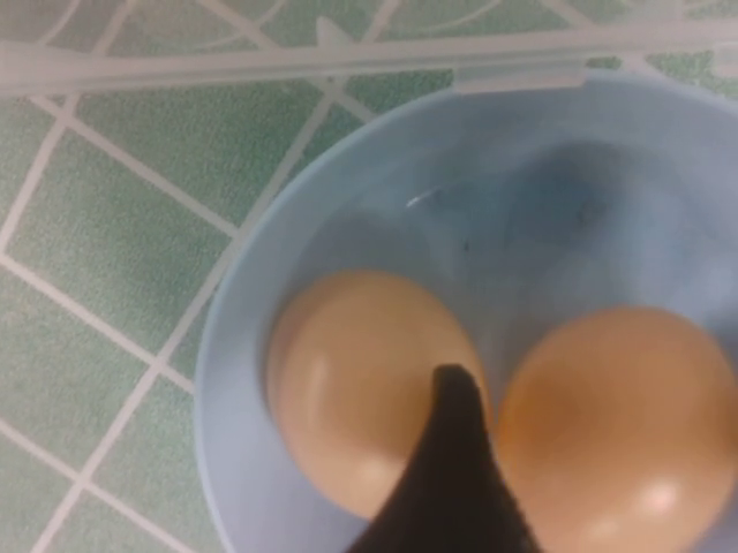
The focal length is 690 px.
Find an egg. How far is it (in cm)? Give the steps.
Pixel: (360, 342)
Edges: (287, 447), (446, 309)
Size in pixels = √((446 − 287)² + (447 − 309)²) = 211 px
Physical size ≈ 4.1 cm
Depth = focal length × physical size ÷ size in pixels = 690 × 4.1 ÷ 211 = 13.4 cm
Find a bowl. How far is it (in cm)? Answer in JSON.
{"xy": [539, 207], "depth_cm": 15.2}
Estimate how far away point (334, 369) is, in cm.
12.7
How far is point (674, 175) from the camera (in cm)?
14.0
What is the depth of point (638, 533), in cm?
11.3
